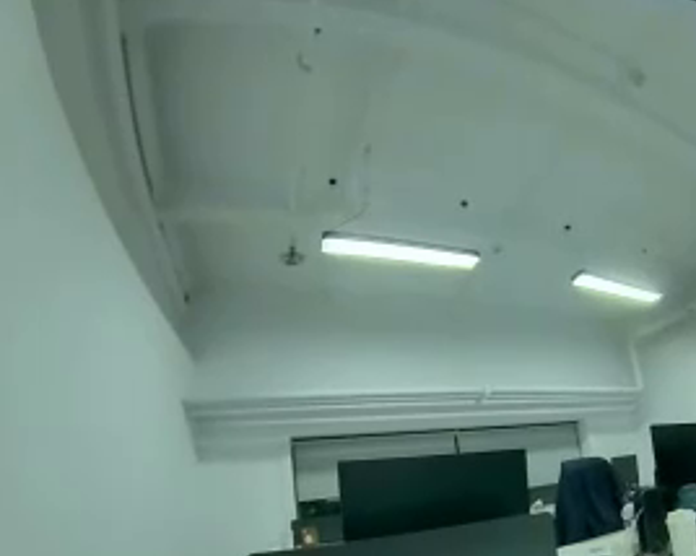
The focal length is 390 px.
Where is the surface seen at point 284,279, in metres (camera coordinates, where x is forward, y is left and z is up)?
(4.258, 0.625, -0.005)

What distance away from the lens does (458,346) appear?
162.21 inches

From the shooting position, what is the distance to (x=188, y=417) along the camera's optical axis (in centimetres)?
346.9

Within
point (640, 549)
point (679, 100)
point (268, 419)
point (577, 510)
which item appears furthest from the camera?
point (268, 419)

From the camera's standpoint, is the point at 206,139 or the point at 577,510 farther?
the point at 206,139

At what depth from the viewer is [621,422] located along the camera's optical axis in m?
3.994

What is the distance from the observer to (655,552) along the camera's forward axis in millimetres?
778

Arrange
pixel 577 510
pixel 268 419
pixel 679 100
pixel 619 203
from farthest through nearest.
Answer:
pixel 268 419 → pixel 619 203 → pixel 679 100 → pixel 577 510

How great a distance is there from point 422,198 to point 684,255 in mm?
3058

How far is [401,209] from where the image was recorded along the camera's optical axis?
355.4 cm

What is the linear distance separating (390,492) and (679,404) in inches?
173.15

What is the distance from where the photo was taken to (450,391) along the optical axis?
3.666m

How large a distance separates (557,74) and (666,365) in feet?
12.241

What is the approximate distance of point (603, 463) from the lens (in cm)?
161.7

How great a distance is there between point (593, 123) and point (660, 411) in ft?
11.580

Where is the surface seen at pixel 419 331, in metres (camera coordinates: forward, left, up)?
(4.186, -0.729, -0.541)

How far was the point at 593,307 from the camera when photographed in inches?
173.36

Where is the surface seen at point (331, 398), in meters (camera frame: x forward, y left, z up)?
(3.526, 0.187, -1.040)

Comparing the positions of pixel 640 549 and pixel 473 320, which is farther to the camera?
pixel 473 320

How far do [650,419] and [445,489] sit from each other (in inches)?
174.85

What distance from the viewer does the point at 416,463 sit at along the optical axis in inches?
40.45

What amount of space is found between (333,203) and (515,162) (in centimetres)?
145.2
